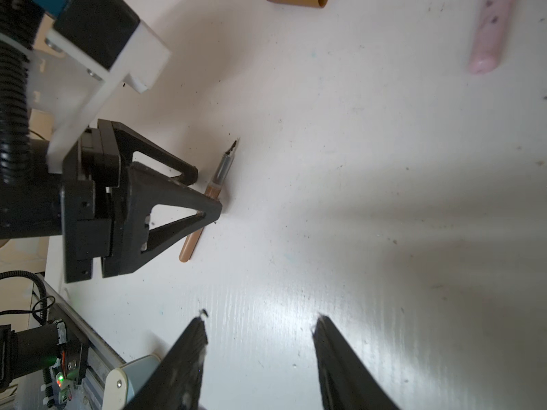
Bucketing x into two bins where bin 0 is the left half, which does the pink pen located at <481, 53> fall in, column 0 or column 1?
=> column 1
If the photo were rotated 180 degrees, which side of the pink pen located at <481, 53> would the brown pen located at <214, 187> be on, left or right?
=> right
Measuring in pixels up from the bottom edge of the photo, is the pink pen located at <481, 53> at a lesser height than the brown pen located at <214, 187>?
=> no
